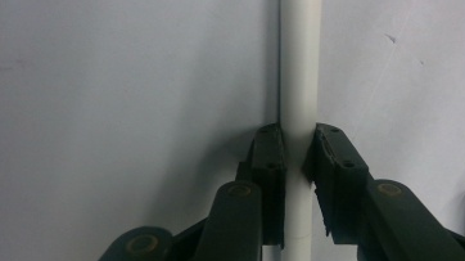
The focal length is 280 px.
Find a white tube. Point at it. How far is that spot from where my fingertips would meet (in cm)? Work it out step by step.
Where the fingertips would meet: pixel (293, 152), depth ≈ 11.2 cm
White tube: pixel (303, 115), depth ≈ 8.5 cm
Ahead = object depth - fingertip depth = 8.5 - 11.2 = -2.7 cm
Right of the fingertips ≈ 0.1 cm
Down from the fingertips ≈ -1.3 cm
Total distance = sqrt(ahead^2 + right^2 + down^2) = sqrt((-2.7)^2 + 0.1^2 + (-1.3)^2) = 3.0 cm
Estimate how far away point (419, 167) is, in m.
0.132
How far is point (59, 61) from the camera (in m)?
0.082
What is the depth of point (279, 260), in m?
0.112
